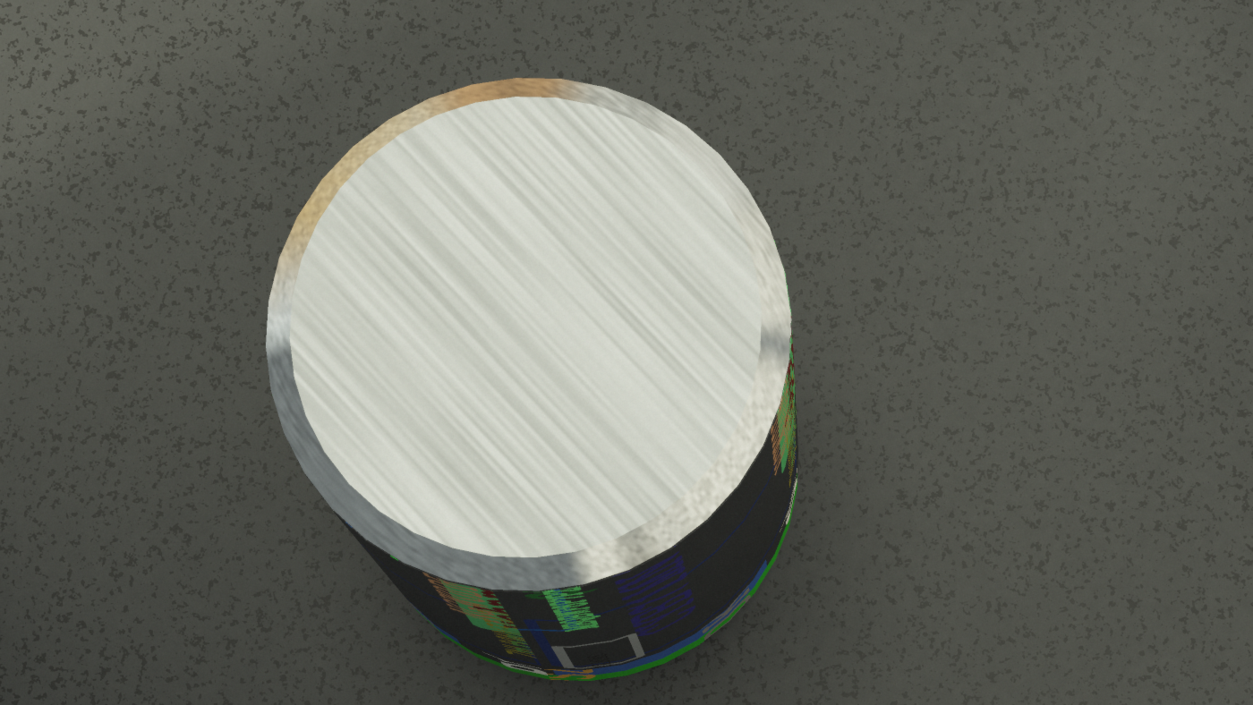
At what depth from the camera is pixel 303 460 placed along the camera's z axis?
0.474 meters

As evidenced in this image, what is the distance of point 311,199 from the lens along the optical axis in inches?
19.00

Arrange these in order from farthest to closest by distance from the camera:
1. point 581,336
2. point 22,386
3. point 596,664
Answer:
point 22,386
point 596,664
point 581,336

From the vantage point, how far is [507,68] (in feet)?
1.957

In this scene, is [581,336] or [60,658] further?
[60,658]

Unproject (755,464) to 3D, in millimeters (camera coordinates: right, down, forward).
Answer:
(18, 16, 475)

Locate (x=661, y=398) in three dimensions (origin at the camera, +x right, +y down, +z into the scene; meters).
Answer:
(0.005, 0.006, 0.469)

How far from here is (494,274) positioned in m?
0.475

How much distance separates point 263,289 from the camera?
590 mm

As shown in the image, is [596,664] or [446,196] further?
[596,664]

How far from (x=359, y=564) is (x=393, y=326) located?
0.113 meters

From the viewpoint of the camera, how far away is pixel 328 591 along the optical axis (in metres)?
0.578

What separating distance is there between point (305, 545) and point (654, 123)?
0.134 meters

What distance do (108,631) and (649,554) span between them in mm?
145

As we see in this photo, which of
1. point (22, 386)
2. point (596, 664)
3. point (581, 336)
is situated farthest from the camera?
point (22, 386)

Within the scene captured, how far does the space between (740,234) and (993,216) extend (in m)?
0.121

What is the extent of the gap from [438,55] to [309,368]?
136 mm

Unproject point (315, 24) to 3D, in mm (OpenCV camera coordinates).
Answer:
(-55, -58, 600)

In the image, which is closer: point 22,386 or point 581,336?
point 581,336

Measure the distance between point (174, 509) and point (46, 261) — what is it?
5.0 cm

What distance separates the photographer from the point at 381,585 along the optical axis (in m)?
0.578

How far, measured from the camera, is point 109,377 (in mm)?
589

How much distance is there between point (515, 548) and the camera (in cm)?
46.6
